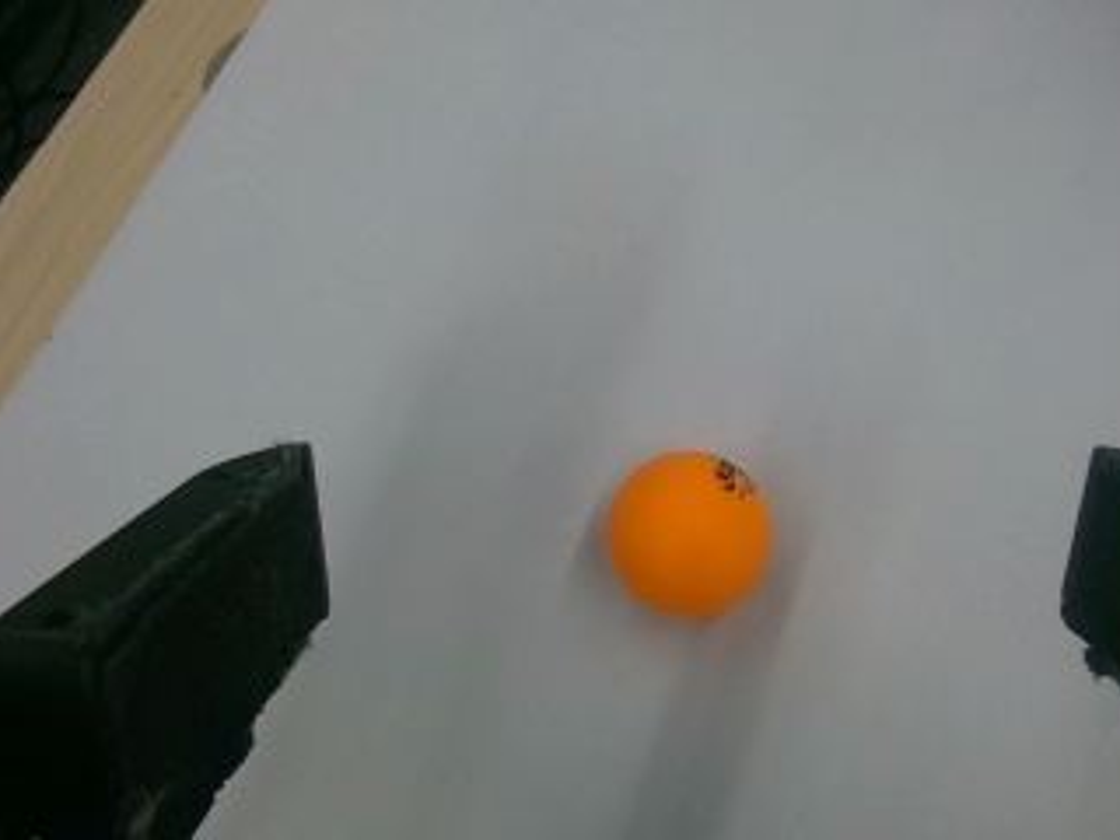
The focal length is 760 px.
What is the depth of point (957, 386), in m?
0.21
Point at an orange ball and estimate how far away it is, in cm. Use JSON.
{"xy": [691, 512], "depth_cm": 17.5}
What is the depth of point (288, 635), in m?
0.08
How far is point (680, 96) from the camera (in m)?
0.27
